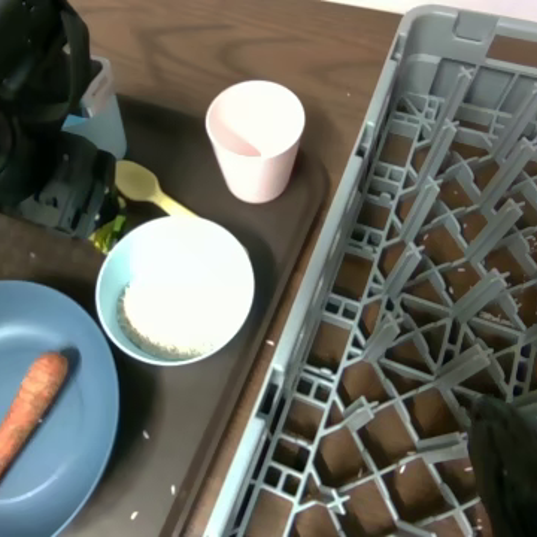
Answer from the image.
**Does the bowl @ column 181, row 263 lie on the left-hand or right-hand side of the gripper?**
left

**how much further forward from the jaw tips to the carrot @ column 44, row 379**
approx. 22.4 cm

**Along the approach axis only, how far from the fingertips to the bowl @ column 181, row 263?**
approx. 29.9 cm

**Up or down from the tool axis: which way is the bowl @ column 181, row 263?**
down

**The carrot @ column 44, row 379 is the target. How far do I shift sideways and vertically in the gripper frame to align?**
left by 13.5 cm, down by 15.9 cm

